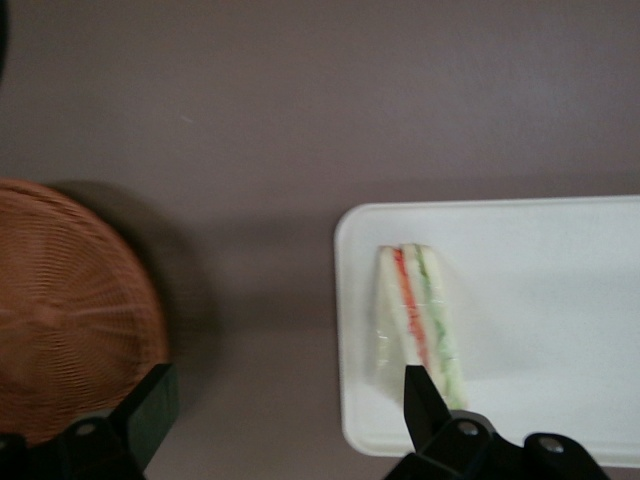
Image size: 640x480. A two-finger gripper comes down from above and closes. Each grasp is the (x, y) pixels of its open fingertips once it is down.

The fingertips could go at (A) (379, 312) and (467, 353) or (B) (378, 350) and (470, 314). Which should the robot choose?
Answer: B

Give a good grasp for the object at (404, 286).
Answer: [[391, 352], [460, 324]]

